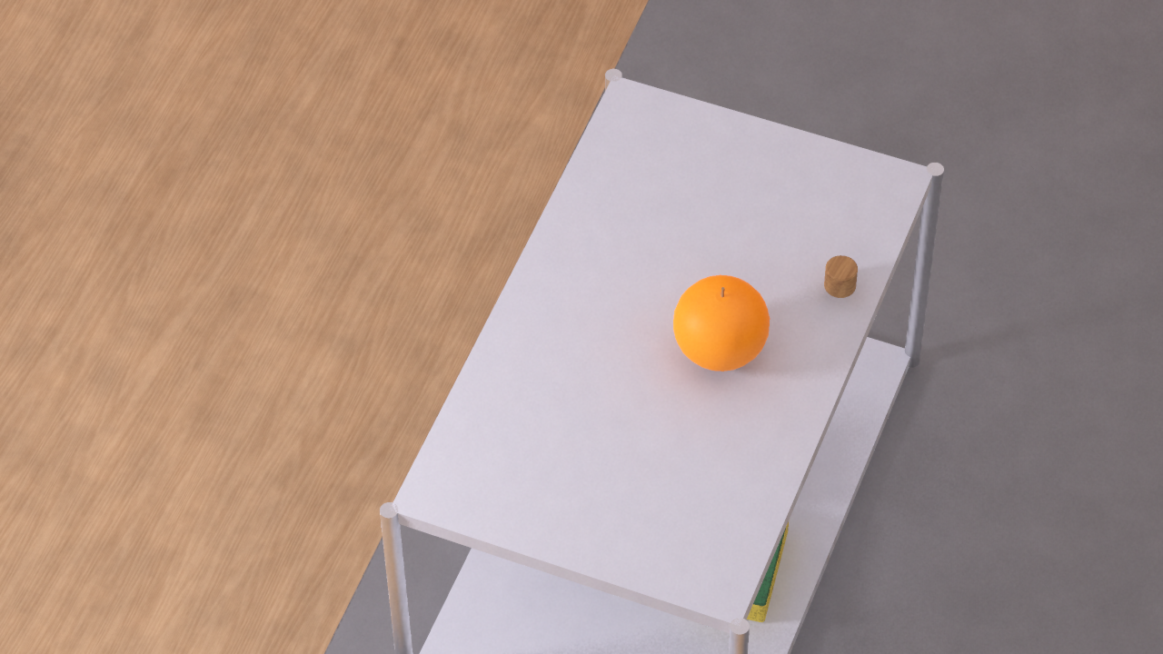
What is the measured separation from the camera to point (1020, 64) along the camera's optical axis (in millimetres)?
3168

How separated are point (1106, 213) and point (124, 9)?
1523 mm

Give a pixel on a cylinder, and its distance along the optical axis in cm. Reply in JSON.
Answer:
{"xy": [840, 276], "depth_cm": 263.2}

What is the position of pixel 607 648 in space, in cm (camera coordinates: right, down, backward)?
(2.2, 27.5, -275.5)

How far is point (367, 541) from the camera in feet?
11.82

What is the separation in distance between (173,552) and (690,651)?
1007 millimetres

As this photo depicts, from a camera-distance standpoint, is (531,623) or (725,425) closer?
(725,425)

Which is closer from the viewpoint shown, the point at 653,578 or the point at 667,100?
the point at 653,578

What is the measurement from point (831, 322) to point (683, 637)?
0.32 m

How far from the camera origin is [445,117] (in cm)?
397.4

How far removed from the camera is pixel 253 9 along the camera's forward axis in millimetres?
4085

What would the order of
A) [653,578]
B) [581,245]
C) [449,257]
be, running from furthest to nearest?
[449,257], [581,245], [653,578]

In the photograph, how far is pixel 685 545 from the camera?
8.226ft

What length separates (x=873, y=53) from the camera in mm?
3178

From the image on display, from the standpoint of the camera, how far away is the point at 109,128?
3968 mm

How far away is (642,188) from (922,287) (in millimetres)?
294

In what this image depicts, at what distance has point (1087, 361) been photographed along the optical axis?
2.95 meters

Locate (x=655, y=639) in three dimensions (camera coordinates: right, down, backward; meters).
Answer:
(0.064, 0.268, -2.760)
